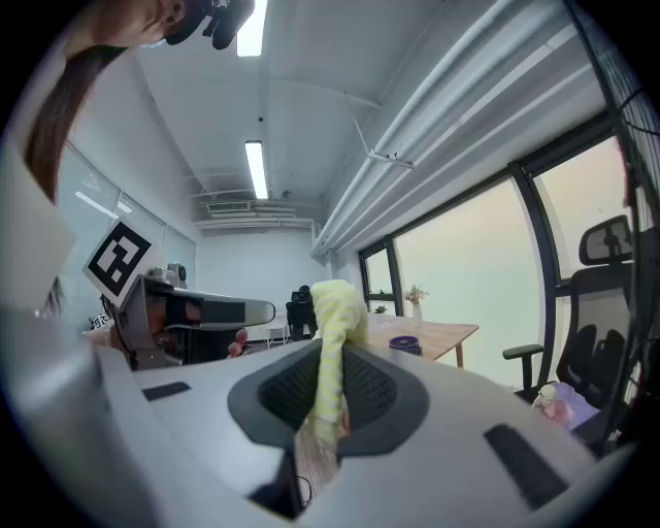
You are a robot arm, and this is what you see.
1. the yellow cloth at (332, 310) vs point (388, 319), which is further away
point (388, 319)
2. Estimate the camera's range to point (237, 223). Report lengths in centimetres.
329.8 cm
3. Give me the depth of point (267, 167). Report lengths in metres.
2.451 m
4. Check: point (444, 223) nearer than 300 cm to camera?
yes
